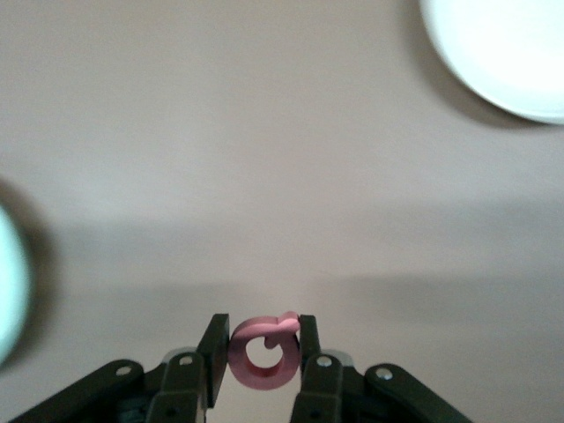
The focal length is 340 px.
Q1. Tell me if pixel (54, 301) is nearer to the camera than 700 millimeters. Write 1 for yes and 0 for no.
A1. 1

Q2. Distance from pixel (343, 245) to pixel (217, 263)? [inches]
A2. Roughly 4.2 inches

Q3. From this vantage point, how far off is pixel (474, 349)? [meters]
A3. Roughly 0.281 meters

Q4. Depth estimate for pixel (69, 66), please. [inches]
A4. Roughly 11.7 inches

